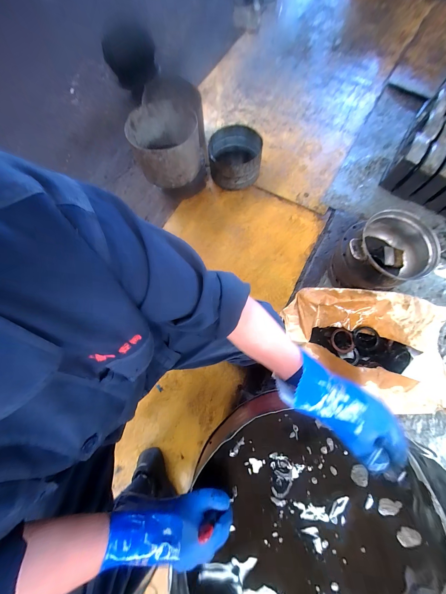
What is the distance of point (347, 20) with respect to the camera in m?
1.275

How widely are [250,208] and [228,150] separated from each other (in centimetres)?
34.1

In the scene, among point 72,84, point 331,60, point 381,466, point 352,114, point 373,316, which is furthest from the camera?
point 72,84

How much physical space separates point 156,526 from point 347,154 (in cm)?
147.3

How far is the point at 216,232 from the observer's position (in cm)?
100.9

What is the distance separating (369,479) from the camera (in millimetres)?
485

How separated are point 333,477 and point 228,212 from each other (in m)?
1.002

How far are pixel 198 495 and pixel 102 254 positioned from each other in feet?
1.532

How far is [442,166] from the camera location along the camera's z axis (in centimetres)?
84.9

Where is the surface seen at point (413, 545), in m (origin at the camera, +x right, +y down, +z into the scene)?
(0.389, 0.510, 0.446)

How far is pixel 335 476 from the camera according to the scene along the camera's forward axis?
48.9 cm

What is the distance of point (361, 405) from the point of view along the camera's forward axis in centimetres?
29.9

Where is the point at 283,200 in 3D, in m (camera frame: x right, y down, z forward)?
(0.290, -0.465, 1.044)

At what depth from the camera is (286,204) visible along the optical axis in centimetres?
104.1

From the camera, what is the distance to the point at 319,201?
1013 millimetres

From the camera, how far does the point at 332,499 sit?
474 millimetres

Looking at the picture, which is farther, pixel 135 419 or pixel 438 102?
pixel 438 102

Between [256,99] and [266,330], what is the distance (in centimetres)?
146.0

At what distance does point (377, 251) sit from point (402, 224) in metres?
0.105

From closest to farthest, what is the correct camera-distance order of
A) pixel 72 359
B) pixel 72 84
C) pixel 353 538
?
pixel 72 359
pixel 353 538
pixel 72 84

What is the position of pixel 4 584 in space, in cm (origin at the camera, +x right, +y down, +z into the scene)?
(-21.9, 29.0, 21.8)

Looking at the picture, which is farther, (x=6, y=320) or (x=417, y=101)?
(x=417, y=101)

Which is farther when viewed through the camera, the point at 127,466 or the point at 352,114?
the point at 352,114
